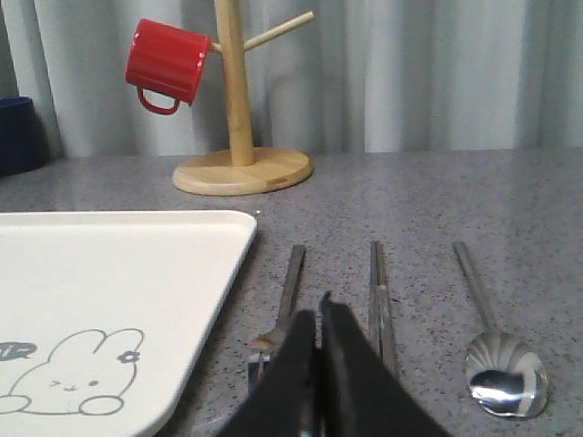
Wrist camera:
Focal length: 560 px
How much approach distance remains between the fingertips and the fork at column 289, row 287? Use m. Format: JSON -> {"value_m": 0.224}
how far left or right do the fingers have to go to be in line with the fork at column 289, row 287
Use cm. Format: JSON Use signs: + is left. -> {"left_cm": 2.0}
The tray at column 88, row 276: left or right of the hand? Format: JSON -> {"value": "left"}
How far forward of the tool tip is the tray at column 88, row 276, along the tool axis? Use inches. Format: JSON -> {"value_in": 9.8}
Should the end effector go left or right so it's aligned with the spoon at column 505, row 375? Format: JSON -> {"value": "right"}
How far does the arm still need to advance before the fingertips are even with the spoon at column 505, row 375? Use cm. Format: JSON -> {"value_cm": 12.2}
